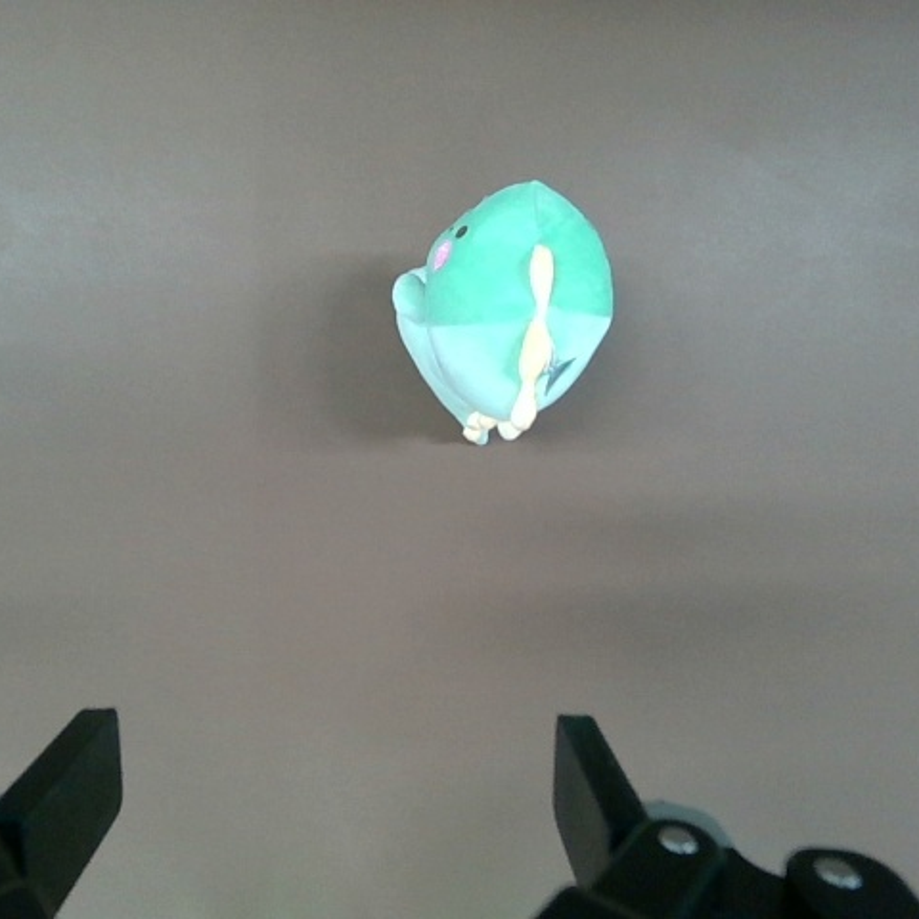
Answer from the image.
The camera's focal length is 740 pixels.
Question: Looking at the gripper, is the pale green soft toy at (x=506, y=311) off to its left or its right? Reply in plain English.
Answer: Easy: right.

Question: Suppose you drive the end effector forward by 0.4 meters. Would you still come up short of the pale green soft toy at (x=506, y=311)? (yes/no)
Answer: no

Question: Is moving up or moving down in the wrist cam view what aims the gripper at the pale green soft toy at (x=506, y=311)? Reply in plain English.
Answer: The gripper should go up.

